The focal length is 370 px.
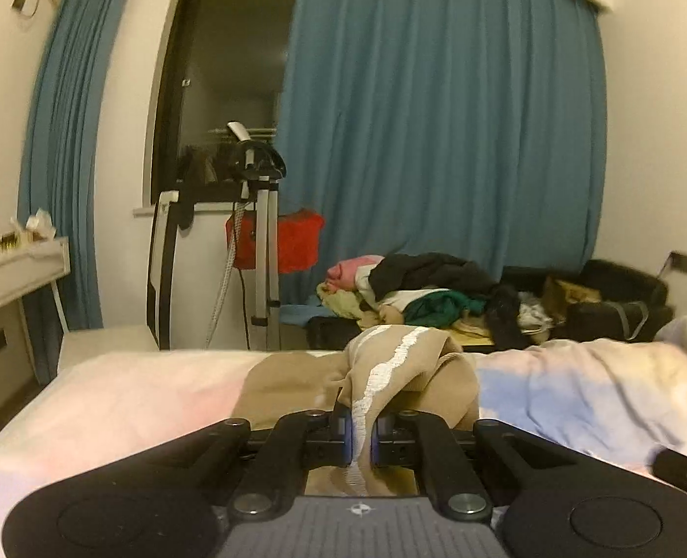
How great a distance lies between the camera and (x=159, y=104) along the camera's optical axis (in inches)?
59.84

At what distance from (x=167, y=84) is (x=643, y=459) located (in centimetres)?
214.2

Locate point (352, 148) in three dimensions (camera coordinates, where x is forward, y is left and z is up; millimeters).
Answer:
(1498, -35, 556)

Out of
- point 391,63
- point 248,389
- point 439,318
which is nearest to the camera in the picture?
point 248,389

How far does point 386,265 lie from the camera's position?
1.249m

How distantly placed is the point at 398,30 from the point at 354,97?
416 millimetres

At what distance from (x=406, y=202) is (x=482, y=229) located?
15.27 inches

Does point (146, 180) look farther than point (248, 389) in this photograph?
Yes

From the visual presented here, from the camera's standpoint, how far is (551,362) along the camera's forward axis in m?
0.580

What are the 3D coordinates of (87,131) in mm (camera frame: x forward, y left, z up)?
(1319, 1211, 724)

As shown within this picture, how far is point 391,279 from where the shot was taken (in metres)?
1.232

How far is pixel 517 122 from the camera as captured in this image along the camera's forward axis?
152.1cm

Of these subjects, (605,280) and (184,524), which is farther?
(605,280)

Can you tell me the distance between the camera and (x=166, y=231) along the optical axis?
102.8 cm

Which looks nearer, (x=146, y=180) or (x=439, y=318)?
(x=439, y=318)

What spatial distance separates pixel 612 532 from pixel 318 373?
479 mm

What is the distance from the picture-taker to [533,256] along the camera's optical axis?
67.45 inches

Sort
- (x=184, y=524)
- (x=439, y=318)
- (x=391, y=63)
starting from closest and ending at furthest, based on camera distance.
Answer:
(x=184, y=524) < (x=439, y=318) < (x=391, y=63)

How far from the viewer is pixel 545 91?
1.538m

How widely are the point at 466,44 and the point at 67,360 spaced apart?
2106 millimetres

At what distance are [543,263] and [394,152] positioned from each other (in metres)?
0.978

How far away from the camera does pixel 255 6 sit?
1471 millimetres

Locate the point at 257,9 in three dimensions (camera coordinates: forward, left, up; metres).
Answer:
(1.476, 0.461, 1.398)
